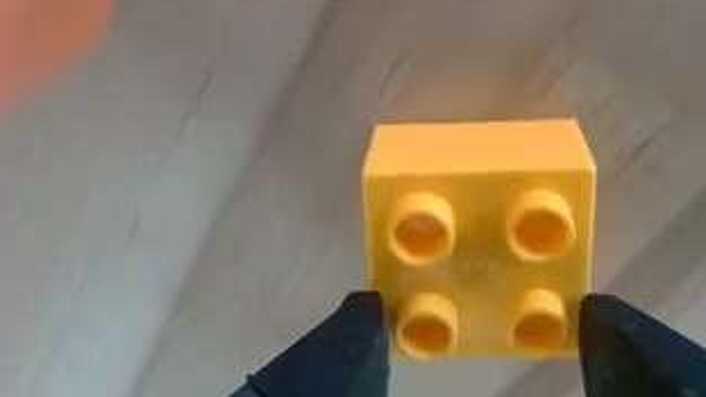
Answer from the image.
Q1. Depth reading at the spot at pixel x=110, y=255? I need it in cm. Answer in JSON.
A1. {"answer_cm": 13.3}

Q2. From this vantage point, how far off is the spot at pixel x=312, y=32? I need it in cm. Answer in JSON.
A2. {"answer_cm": 11.2}

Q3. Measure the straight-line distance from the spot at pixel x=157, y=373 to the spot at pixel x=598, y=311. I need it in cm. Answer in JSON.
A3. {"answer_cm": 8.6}

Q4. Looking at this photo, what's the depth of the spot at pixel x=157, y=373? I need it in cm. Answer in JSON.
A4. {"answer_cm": 14.4}

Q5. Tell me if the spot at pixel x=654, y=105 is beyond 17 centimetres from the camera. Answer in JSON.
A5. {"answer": false}

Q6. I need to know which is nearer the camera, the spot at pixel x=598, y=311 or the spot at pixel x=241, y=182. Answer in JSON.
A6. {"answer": "spot at pixel x=598, y=311"}

